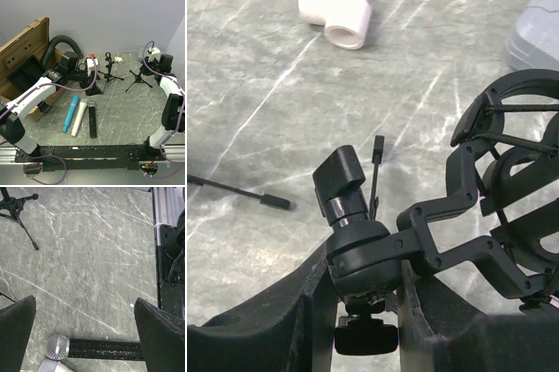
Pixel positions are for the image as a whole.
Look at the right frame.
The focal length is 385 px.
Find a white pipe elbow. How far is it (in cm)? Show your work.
Pixel: (341, 19)
Opposite edges: (303, 21), (370, 21)
Apparent size = 370 - 303 = 67 px
Real size ≈ 5.9 cm
Depth = focal length × real size / apparent size = 385 × 5.9 / 67 = 33.9 cm
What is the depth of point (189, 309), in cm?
29.2
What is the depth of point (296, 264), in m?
0.297
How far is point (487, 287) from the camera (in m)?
0.289
